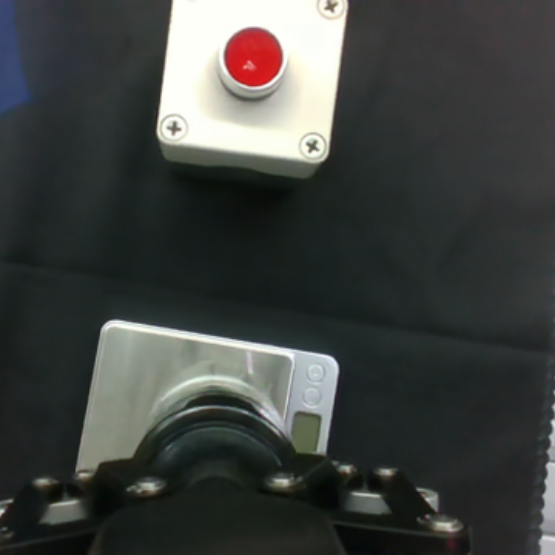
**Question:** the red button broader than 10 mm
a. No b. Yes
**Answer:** b

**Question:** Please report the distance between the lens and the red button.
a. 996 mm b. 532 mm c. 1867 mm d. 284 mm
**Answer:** d

